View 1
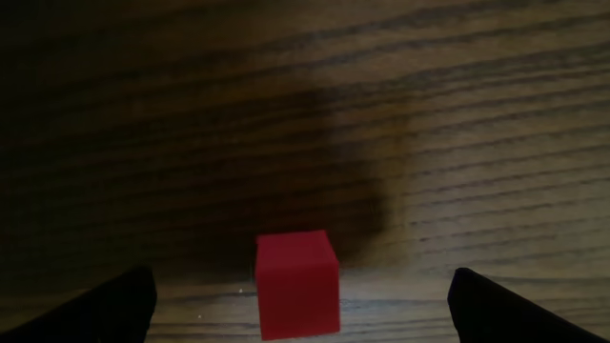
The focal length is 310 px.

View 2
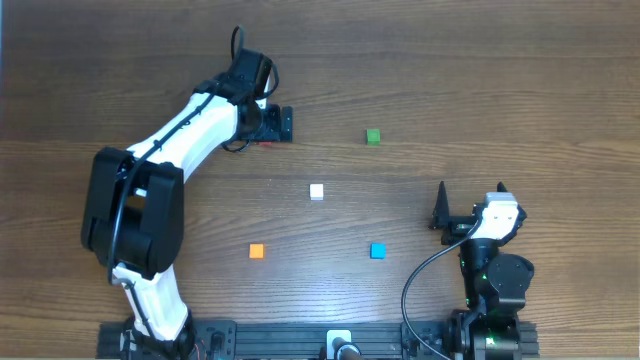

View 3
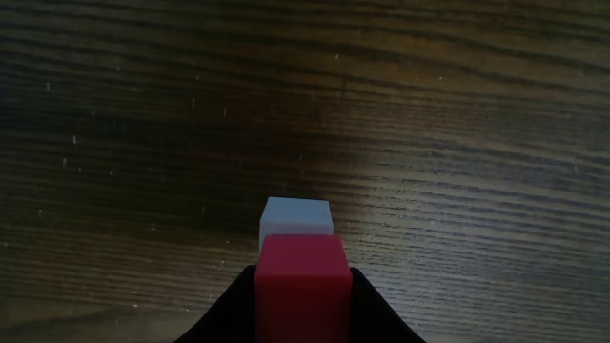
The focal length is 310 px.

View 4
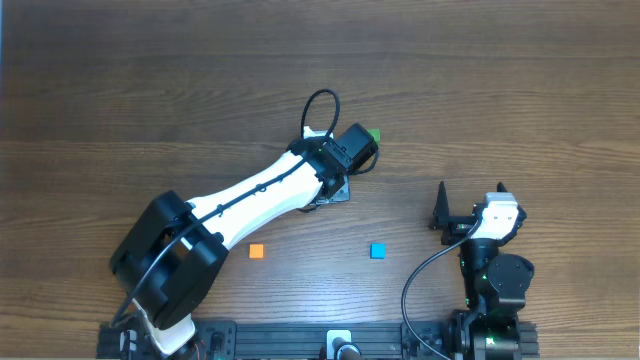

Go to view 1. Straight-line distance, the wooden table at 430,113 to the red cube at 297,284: 3.1 inches.
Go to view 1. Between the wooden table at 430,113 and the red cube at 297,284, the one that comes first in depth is the red cube.
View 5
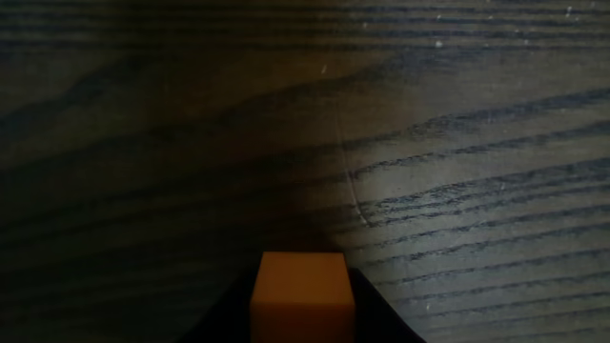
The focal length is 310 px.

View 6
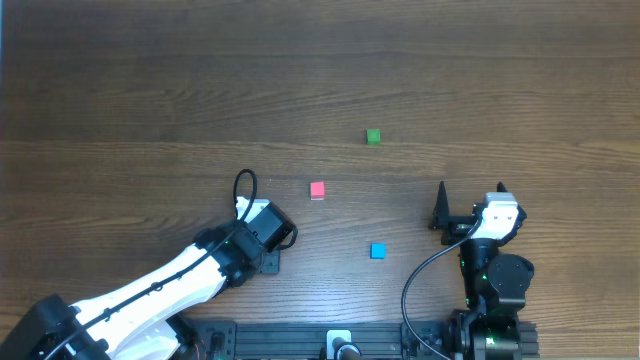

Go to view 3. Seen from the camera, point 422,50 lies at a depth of 4.7 inches.
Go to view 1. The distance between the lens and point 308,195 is 4.6 inches.
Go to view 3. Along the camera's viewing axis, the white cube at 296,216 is 4.5 inches out.
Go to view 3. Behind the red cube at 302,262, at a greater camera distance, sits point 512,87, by 1.3 inches.
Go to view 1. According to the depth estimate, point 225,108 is 4.2 inches from the camera.
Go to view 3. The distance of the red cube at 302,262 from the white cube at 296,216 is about 1.1 inches.
